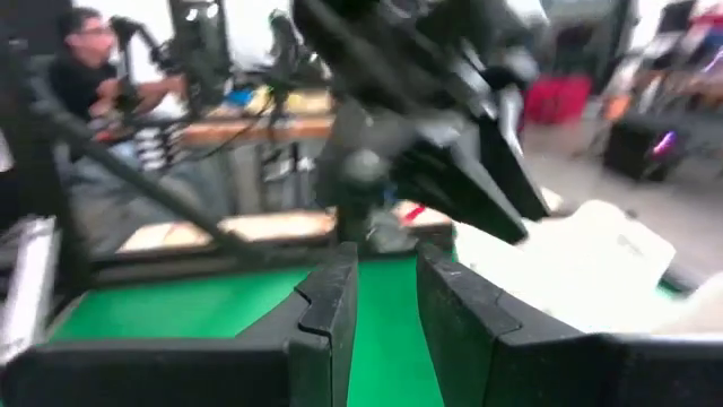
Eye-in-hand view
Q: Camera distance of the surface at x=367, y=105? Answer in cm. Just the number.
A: 22.9
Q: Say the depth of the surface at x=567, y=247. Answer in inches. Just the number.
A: 17.6
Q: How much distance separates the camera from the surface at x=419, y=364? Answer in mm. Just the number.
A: 349
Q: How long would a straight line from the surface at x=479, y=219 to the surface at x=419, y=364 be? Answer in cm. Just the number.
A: 20.0
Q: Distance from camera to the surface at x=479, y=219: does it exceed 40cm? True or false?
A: false
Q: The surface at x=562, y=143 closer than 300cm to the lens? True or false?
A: false
